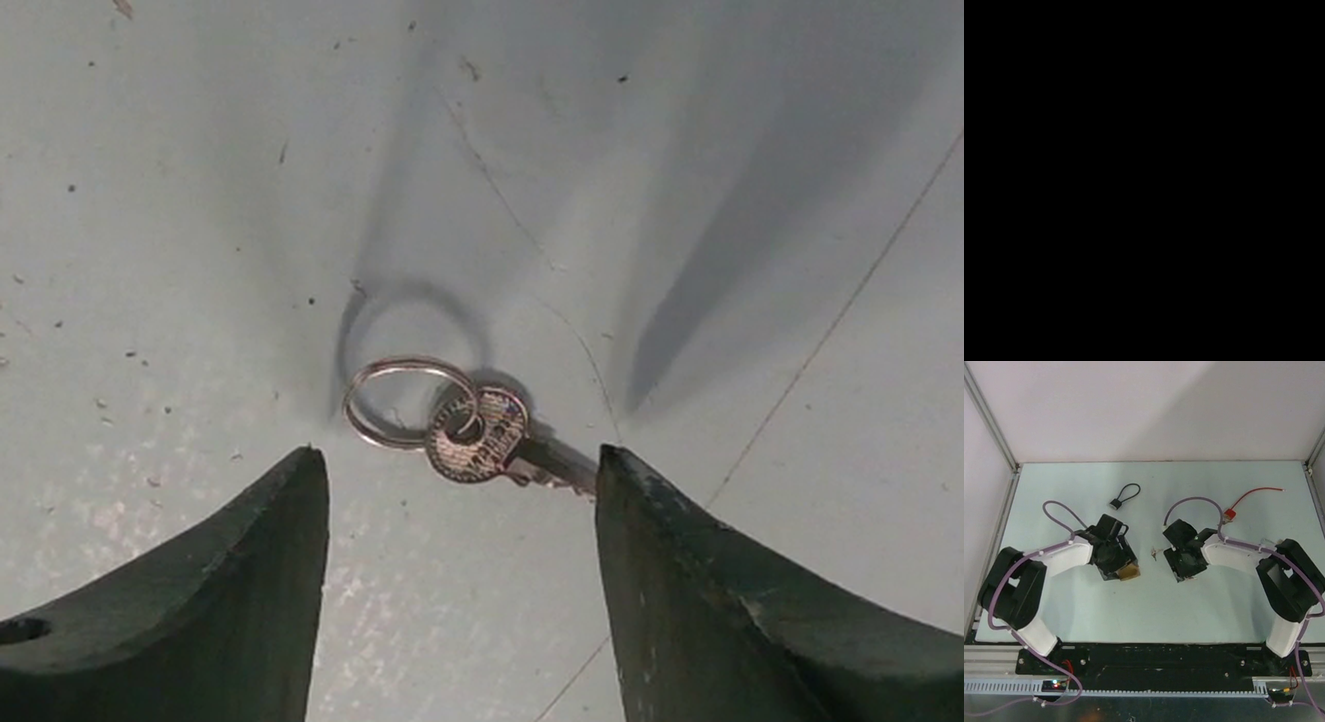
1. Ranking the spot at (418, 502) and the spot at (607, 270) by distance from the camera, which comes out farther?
The spot at (418, 502)
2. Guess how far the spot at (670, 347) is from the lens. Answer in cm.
14.8 cm
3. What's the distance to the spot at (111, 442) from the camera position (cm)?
15.5 cm
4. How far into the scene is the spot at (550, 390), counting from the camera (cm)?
15.1 cm
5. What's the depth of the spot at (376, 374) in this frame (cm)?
14.8 cm
